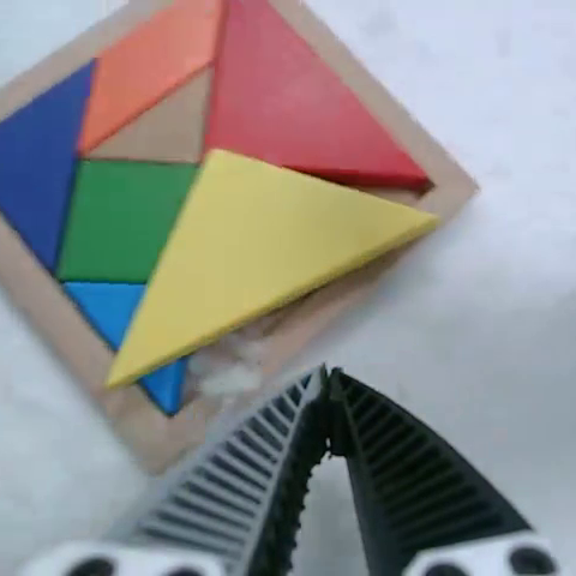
will need to grip the green square, how wide is it
Measure in millimetres. Return JSON.
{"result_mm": 30}

